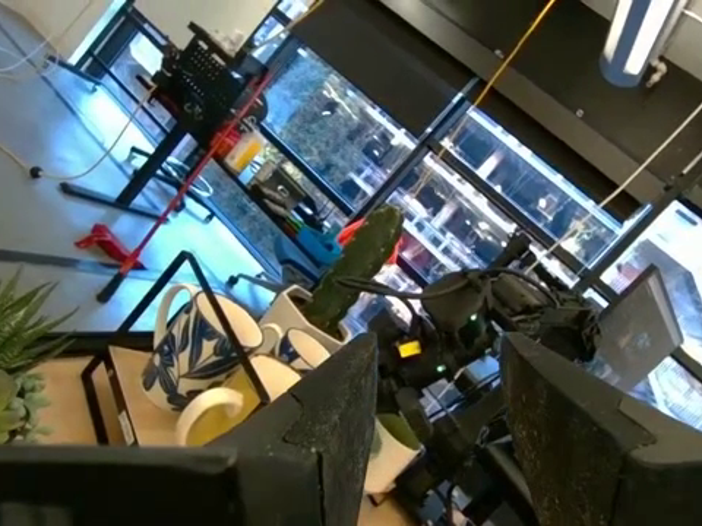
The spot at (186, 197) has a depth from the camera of 340cm.
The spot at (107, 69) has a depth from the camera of 370cm.
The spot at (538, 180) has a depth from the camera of 309cm.
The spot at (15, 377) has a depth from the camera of 36cm.
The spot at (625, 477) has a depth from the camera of 5cm.
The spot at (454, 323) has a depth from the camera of 50cm.
